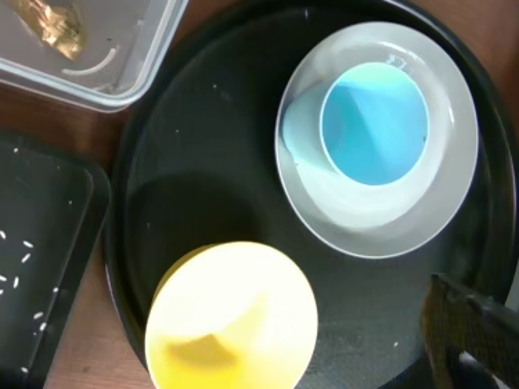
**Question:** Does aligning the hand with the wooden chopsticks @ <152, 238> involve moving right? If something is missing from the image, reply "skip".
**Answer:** skip

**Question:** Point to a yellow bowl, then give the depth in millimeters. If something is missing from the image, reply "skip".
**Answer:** <227, 313>, 341 mm

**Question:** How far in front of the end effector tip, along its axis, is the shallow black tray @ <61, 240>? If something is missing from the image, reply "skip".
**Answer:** 180 mm.

